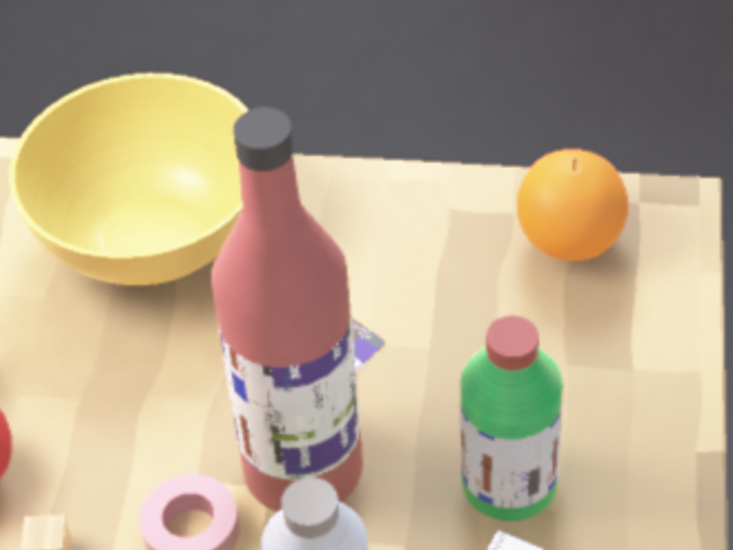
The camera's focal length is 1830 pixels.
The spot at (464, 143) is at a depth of 2.58 metres.
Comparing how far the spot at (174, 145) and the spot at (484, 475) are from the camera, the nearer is the spot at (484, 475).
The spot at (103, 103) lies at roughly 1.30 metres from the camera.
